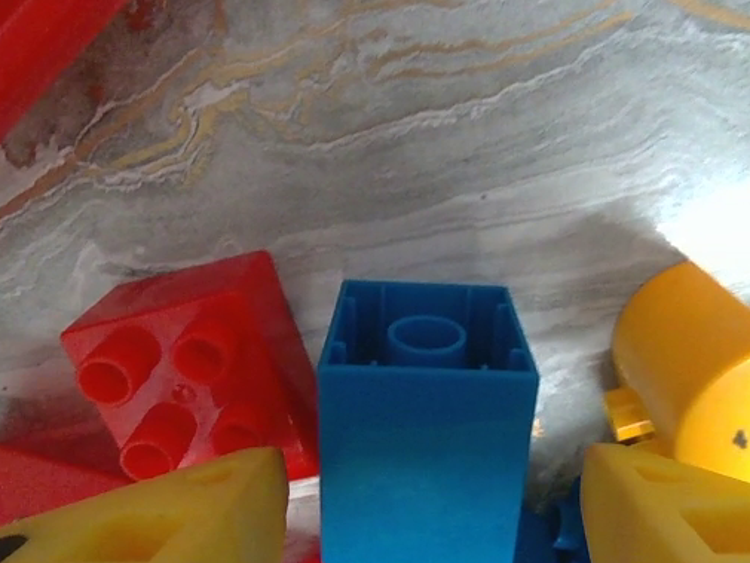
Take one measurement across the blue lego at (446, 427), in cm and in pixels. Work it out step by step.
Physical size ~ 3.0 cm
Edges: (320, 425), (531, 429)
Apparent size = sqrt((531 - 320)**2 + (429 - 425)**2) = 211 px
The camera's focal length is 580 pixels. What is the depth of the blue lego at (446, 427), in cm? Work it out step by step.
Depth = focal length * physical size / apparent size = 580 * 3.0 / 211 = 8.2 cm
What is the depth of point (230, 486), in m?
0.075
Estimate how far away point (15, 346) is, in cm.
11.5
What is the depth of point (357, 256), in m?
0.109
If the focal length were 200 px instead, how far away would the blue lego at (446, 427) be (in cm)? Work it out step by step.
Depth = focal length * physical size / apparent size = 200 * 3.0 / 211 = 2.8 cm
